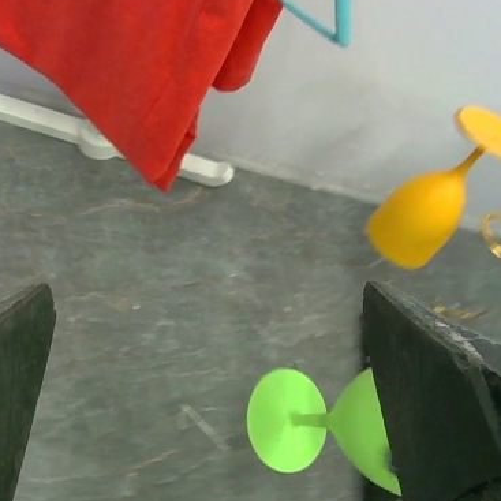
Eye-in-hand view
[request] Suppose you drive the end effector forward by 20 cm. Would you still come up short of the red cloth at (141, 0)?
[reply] yes
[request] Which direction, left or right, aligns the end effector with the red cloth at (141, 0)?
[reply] left
